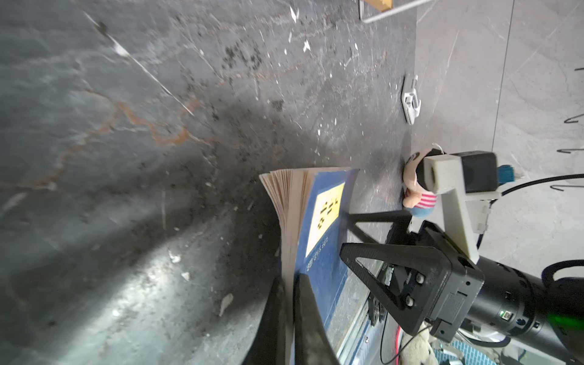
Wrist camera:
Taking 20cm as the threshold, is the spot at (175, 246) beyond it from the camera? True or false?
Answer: False.
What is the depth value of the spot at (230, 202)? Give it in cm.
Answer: That's 13.2cm.
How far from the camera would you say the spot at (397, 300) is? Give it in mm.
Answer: Looks like 179mm.
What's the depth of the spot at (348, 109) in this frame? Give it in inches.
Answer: About 10.0in.
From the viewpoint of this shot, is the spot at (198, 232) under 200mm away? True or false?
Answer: True.
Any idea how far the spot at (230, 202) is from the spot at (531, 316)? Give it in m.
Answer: Roughly 0.258m in a straight line.
